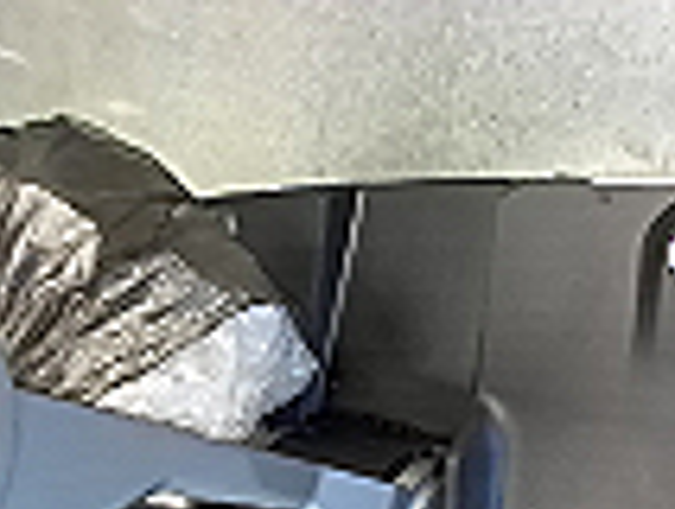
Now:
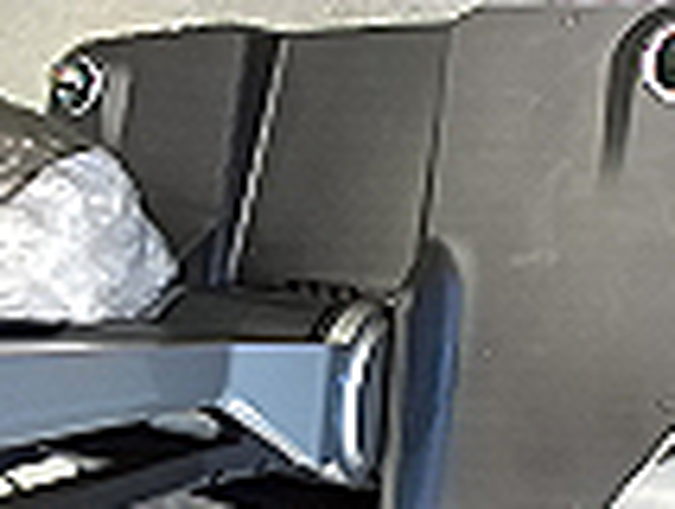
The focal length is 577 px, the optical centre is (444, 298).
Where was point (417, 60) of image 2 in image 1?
[474, 216]
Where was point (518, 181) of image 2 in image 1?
[557, 350]
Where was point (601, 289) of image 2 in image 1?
[633, 460]
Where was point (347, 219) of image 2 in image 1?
[413, 362]
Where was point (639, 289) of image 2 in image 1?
[670, 464]
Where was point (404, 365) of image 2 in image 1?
out of view
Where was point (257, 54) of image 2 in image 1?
[337, 212]
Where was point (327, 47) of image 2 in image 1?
[399, 199]
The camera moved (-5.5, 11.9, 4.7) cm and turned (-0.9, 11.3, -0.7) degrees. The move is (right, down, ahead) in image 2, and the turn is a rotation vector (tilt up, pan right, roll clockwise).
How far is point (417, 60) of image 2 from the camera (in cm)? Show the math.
Match in image 1: (474, 216)
Lens distortion: small
Corrected for the turn = (474, 216) rotated by (0.9, -11.3, 0.7) degrees = (361, 206)
Parallax in y = 206 − 60 = 146 px
Pixels from centre = 206 − 298 = -92 px
Depth = (focal length × move down − pixels from centre × move ahead) / parallax = (577 × 11.9 − (-92) × 4.7) / 146 = (6866.3 − (-432.4)) / 146 = 7298.7 / 146 = 50.0 cm
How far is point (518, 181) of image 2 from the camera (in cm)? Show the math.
Match in image 1: (557, 350)
Lens distortion: small
Corrected for the turn = (557, 350) rotated by (0.9, -11.3, 0.7) degrees = (441, 341)
Parallax in y = 341 − 181 = 160 px
Pixels from centre = 341 − 298 = 43 px
Depth = (focal length × move down − pixels from centre × move ahead) / parallax = (577 × 11.9 − 43 × 4.7) / 160 = (6866.3 − 202.1) / 160 = 6664.2 / 160 = 41.7 cm
